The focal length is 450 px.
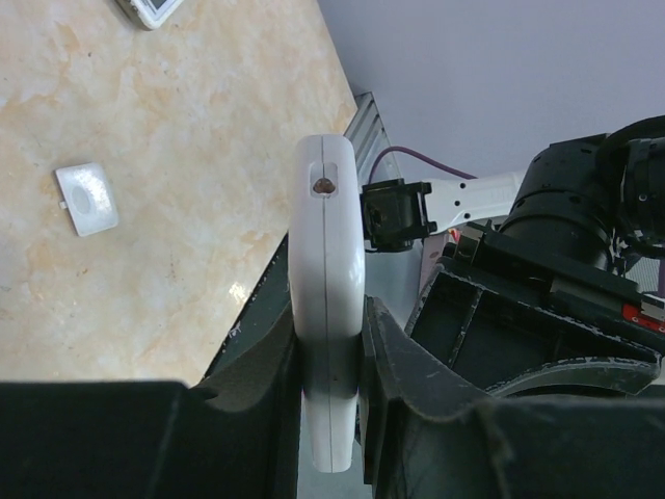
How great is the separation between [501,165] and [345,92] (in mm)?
326

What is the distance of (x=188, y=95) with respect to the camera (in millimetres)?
426

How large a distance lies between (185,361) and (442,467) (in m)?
0.384

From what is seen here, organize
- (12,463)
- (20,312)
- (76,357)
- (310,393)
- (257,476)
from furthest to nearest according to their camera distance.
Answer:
(76,357), (20,312), (310,393), (257,476), (12,463)

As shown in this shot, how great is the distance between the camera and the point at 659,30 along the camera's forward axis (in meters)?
0.609

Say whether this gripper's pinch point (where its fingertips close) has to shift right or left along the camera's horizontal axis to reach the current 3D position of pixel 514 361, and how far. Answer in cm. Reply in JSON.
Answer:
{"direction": "right", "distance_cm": 7.7}

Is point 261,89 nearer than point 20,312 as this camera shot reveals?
No

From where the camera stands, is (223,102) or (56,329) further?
(223,102)

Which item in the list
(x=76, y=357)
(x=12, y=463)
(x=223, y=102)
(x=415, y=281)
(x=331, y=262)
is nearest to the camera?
(x=12, y=463)

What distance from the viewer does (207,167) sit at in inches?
17.38

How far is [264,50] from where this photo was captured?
540 millimetres

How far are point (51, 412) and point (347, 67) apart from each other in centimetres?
82.9

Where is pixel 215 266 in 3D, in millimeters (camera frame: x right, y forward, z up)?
(-114, 441, -17)

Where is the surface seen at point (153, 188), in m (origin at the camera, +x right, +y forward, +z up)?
(-0.152, 0.382, 0.052)

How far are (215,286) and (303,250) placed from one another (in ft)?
1.180

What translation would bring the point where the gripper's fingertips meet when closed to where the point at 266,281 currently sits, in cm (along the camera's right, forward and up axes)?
(-7.6, 35.8, -1.6)

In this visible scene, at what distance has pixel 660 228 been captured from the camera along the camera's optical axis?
0.724 ft

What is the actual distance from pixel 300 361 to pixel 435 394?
0.142 feet

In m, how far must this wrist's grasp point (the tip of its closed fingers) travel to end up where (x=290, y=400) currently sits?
0.047

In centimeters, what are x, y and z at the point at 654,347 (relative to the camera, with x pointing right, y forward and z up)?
(13.1, 18.0, -4.0)

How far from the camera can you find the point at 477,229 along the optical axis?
8.06 inches

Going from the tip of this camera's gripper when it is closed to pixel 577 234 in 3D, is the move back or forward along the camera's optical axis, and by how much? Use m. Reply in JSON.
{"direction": "forward", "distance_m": 0.070}

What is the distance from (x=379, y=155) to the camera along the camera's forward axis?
31.92 inches

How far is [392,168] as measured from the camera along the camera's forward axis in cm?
87.6

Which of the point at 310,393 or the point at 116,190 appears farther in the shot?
the point at 116,190

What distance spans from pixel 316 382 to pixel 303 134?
0.526 meters

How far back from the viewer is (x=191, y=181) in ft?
1.383
